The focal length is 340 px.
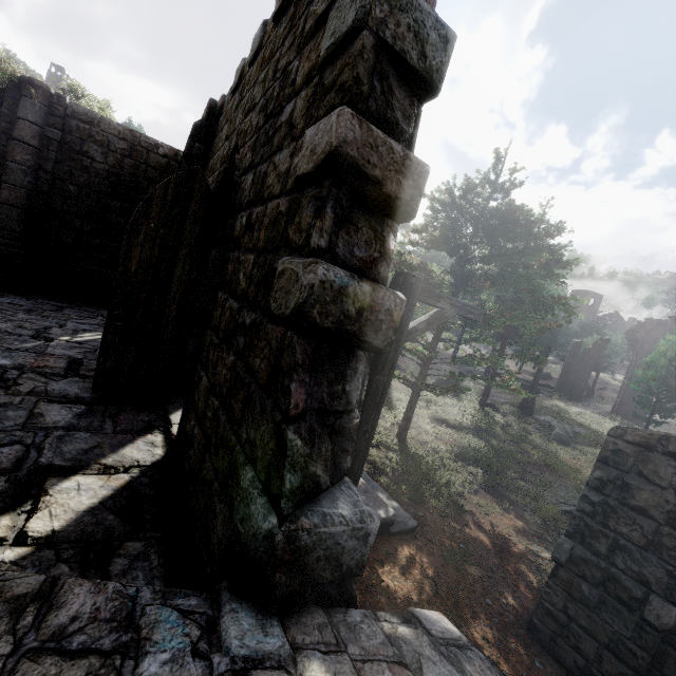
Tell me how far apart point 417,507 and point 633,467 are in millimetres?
4531

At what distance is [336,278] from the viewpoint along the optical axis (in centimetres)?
203

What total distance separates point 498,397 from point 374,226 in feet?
89.6

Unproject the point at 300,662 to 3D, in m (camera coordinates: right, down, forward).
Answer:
(-0.17, 1.44, 1.50)

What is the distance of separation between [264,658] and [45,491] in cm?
297

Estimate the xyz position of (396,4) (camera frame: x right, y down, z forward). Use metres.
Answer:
(0.37, -2.11, 2.14)

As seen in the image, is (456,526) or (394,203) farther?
(456,526)

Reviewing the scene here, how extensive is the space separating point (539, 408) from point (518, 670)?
2450 centimetres

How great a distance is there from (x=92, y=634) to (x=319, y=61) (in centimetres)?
351

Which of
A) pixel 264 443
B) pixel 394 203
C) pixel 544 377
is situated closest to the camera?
pixel 264 443

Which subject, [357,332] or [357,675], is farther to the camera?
[357,332]

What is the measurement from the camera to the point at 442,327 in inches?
457

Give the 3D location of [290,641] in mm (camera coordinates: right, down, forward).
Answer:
(-223, 1442, 1605)

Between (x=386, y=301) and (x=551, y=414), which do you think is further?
(x=551, y=414)

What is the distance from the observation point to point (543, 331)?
62.4 feet

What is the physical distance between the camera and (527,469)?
12828 mm

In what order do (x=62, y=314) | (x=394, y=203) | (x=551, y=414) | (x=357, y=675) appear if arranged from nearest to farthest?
1. (x=357, y=675)
2. (x=394, y=203)
3. (x=62, y=314)
4. (x=551, y=414)

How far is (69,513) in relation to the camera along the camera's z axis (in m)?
3.00

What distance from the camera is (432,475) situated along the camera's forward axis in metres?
9.37

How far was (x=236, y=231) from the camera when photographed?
392 centimetres

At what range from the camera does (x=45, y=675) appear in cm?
108

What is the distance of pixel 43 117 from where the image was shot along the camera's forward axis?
9906mm

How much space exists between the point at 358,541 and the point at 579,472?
16.2 meters
